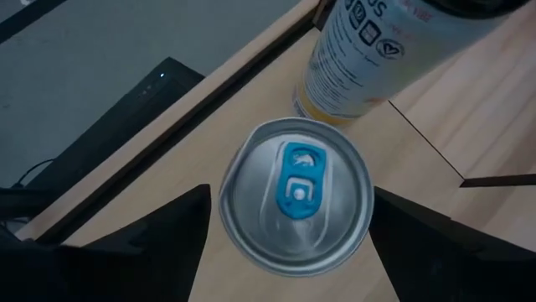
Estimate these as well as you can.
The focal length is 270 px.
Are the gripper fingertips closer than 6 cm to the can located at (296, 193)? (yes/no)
yes
